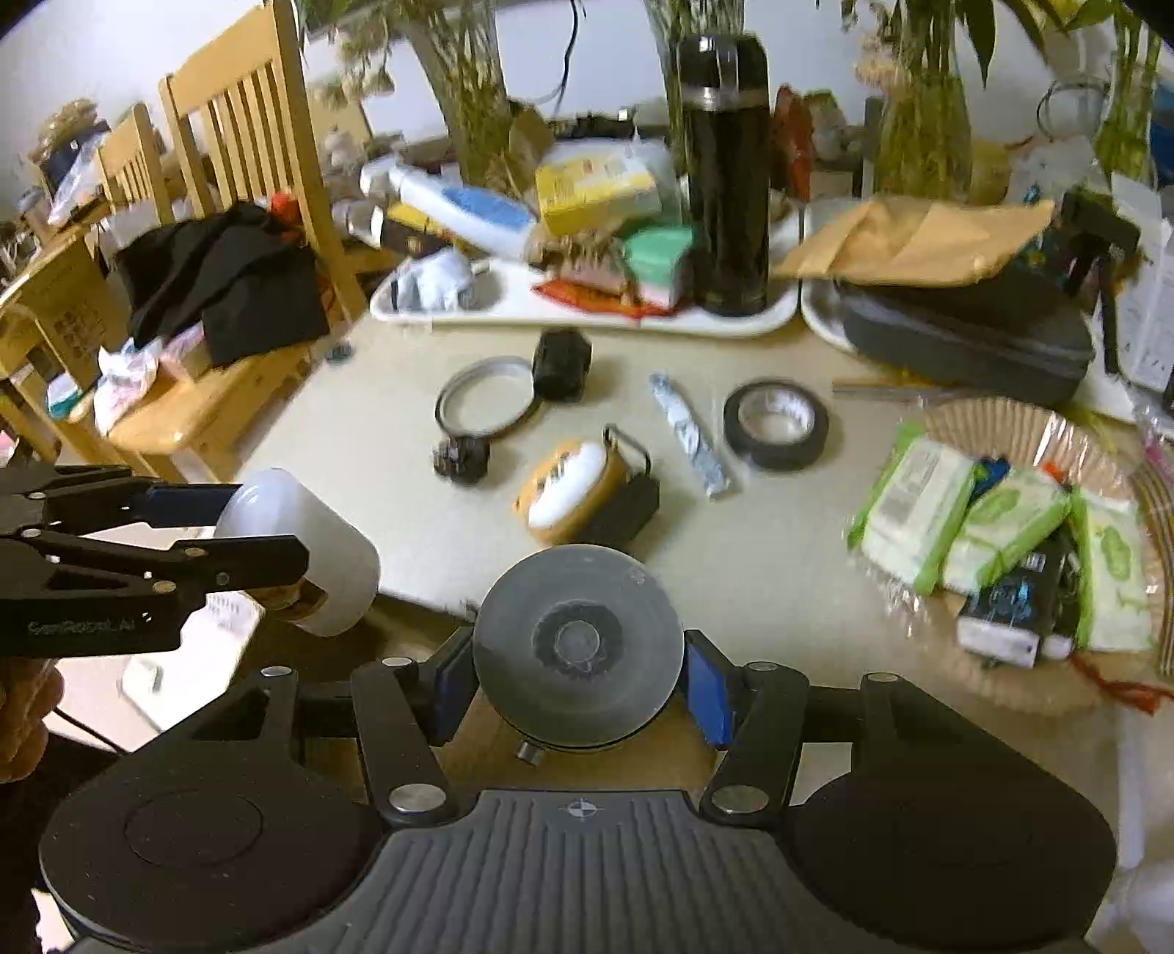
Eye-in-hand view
Is the grey disc @ column 577, row 637 under 77 millimetres across?
a) Yes b) No
Answer: a
right or left: where does the black tape roll @ column 772, row 395 have to go to get to the white-lidded jar @ column 271, row 505?
a) left b) right
Answer: a
Would a person carrying the black cylinder @ column 719, row 71 over to the white-lidded jar @ column 271, row 505 have to move it toward the right or the left side of the photo?
a) right b) left
Answer: b
